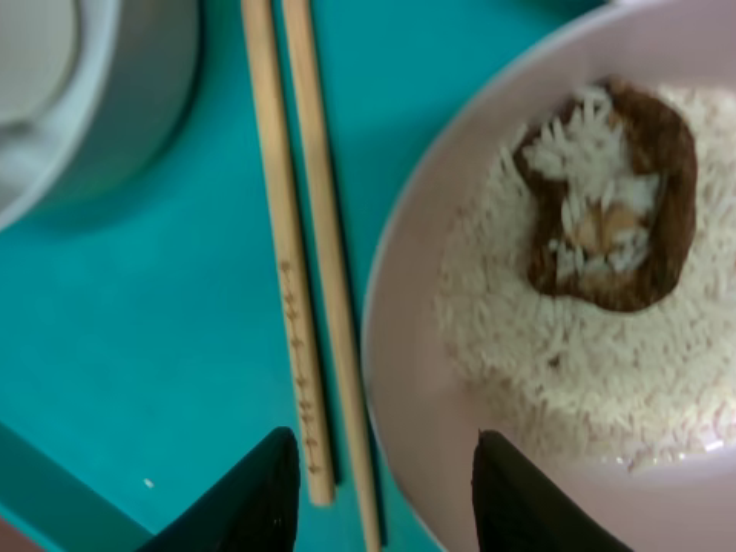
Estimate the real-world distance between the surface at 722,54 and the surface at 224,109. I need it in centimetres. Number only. 11
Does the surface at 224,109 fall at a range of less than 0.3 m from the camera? Yes.
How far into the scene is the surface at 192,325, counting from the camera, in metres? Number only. 0.15
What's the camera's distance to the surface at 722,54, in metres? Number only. 0.08
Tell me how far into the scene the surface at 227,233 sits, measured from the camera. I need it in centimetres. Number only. 14
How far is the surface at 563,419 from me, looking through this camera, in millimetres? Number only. 120
